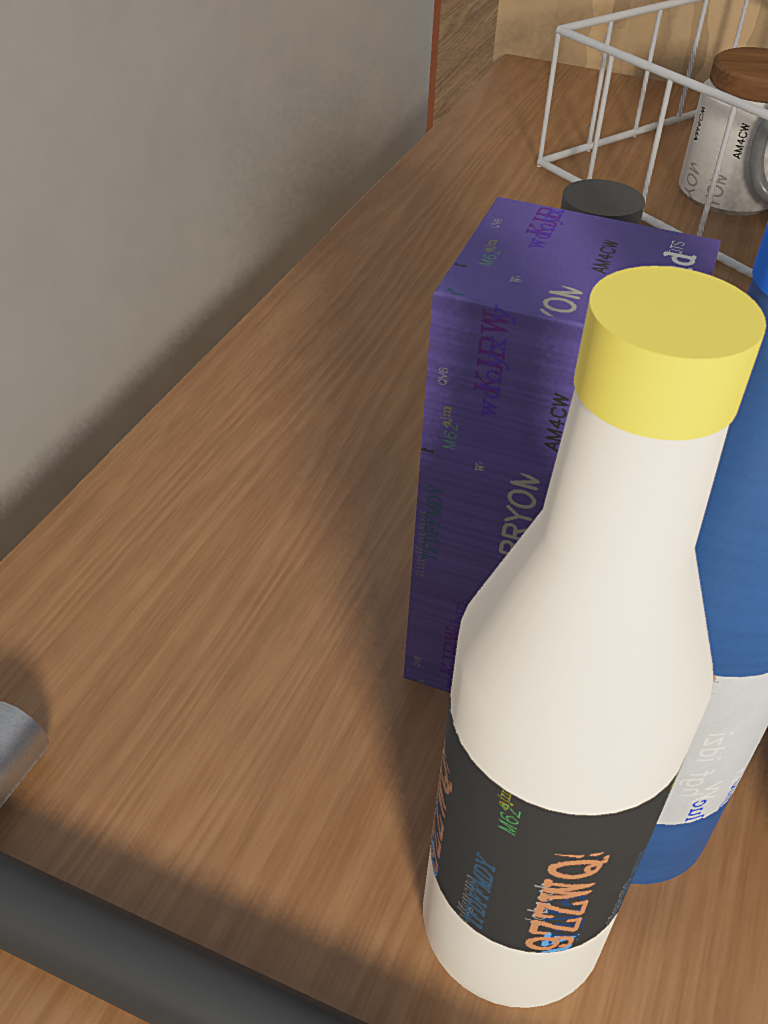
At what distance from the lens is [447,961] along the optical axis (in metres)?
0.31

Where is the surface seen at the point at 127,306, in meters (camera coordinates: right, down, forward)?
(-0.160, -0.128, 0.618)

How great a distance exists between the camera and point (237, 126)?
26.74 inches

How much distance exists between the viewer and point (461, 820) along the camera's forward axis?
0.26m

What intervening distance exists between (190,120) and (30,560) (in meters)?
0.33

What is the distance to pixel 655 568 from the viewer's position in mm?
194

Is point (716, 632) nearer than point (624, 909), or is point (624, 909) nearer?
point (716, 632)

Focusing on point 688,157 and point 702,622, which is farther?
point 688,157

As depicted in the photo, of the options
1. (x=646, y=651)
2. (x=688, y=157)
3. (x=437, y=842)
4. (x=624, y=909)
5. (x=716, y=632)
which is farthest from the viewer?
(x=688, y=157)

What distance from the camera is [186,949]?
0.964ft

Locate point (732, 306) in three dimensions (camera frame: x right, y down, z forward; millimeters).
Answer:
(61, -36, 173)

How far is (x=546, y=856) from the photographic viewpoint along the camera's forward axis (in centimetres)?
24.4

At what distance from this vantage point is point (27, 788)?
357mm

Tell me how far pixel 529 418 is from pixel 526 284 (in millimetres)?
39

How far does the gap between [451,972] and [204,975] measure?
78 mm

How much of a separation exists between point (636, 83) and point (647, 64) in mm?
277

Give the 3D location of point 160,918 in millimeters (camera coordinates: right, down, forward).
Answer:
(-73, 133, 324)

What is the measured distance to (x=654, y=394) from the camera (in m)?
0.17

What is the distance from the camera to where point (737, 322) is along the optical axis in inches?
6.66

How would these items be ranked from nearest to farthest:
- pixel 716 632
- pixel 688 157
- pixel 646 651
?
pixel 646 651, pixel 716 632, pixel 688 157

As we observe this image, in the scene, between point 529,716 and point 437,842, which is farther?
point 437,842

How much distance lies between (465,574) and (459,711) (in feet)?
0.36

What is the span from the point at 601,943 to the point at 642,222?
0.53 meters
